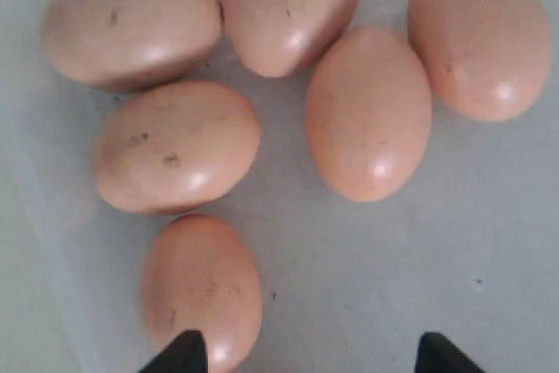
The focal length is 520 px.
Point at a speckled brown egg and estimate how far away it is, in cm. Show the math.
Pixel: (369, 95)
Edges: (368, 26), (368, 201)
Size in the image = 201 - 26 = 175 px
Actual size: about 5.5 cm
Distance = focal length * actual size / size in the image = 520 * 5.5 / 175 = 16.3 cm
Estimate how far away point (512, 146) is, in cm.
20.9
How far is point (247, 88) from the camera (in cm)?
20.1
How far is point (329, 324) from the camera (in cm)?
21.0
